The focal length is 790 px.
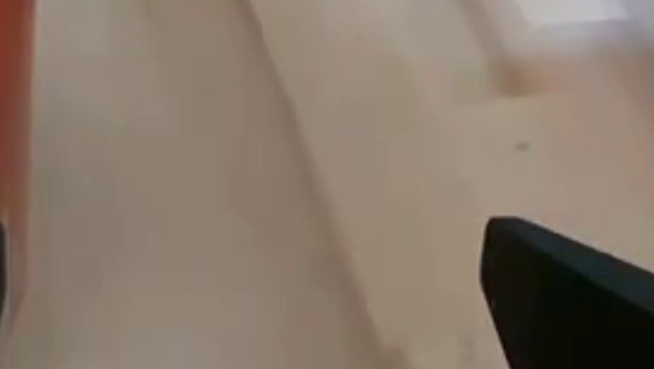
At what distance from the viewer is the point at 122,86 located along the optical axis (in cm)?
20.7

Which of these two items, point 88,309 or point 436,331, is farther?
point 436,331

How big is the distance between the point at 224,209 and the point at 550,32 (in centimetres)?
13.5

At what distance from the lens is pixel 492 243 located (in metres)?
0.11

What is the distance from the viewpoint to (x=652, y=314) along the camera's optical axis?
0.08m

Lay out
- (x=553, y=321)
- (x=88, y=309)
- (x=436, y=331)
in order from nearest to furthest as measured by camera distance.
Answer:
(x=553, y=321)
(x=88, y=309)
(x=436, y=331)

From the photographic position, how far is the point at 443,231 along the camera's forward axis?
21.6cm

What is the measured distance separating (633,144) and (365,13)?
0.289 feet

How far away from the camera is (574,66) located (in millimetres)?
266

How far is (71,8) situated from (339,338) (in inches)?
4.58

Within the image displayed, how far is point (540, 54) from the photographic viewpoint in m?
0.27

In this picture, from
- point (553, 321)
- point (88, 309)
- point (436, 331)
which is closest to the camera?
point (553, 321)

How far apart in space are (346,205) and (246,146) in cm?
3.0

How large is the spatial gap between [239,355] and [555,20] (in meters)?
0.16

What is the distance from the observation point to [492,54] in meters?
0.26

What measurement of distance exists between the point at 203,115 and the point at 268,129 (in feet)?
0.06

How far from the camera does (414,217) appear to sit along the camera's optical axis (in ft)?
0.71

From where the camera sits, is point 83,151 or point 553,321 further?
point 83,151

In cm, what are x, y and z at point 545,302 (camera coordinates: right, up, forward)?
(2.5, -1.3, 10.0)

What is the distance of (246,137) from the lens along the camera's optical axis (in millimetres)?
212

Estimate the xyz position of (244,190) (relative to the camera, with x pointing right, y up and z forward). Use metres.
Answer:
(-0.022, -0.001, 0.203)

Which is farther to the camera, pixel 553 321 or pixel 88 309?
pixel 88 309

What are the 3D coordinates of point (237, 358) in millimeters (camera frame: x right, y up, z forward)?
(-21, -39, 180)
